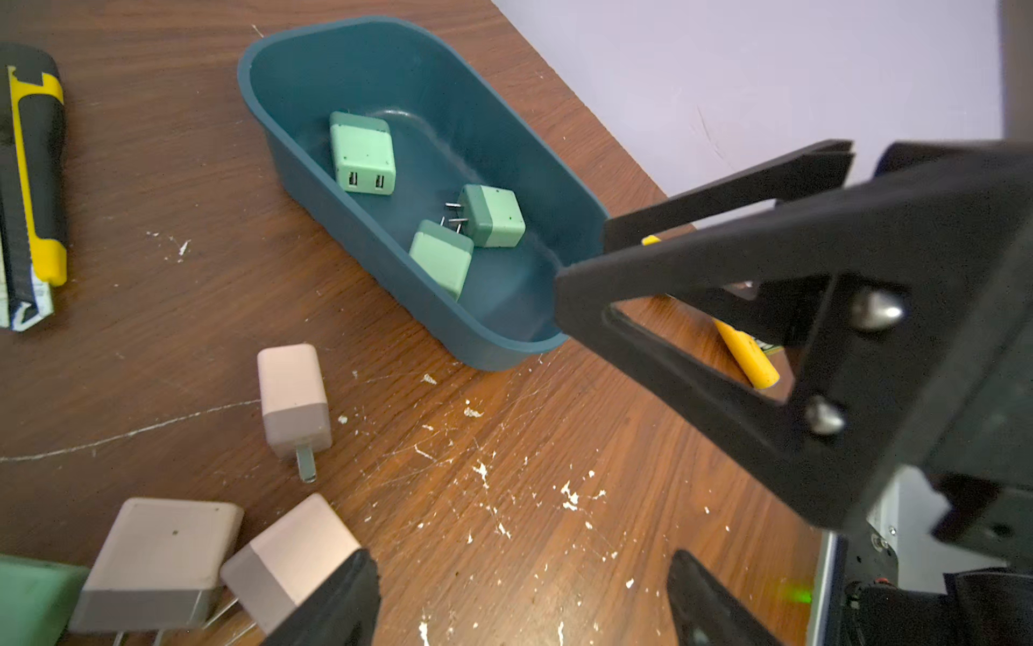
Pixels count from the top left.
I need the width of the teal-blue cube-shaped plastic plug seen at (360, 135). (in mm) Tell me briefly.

41 millimeters

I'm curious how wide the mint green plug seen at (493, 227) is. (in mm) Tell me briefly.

48 millimeters or so.

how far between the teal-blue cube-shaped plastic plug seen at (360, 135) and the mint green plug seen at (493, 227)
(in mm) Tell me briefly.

Somewhere around 111 millimeters.

